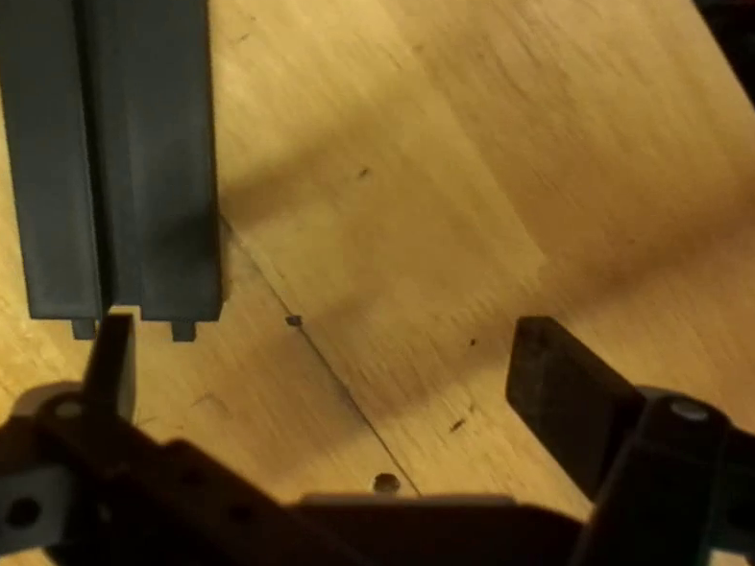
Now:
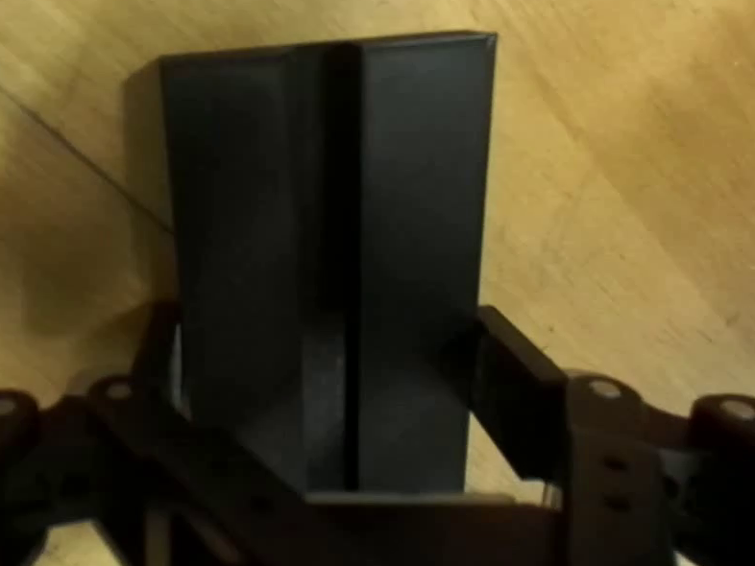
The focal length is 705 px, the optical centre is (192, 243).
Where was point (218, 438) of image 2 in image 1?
on the gripper
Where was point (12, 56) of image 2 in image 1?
out of view
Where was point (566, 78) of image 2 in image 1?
out of view
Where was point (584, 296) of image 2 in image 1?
out of view
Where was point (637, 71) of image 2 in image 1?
out of view
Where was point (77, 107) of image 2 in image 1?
out of view
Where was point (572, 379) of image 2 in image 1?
on the gripper
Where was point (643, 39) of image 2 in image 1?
out of view
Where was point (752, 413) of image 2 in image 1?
on the gripper
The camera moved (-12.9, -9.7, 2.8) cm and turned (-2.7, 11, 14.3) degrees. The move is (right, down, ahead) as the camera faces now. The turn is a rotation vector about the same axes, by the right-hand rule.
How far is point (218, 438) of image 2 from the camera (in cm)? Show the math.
Same point in image 1: it moves with the camera, so can't triangulate
Depth ≈ 9.8 cm
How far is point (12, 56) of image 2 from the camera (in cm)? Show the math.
Same point in image 1: out of view, so can't triangulate
Depth ≈ 13.7 cm
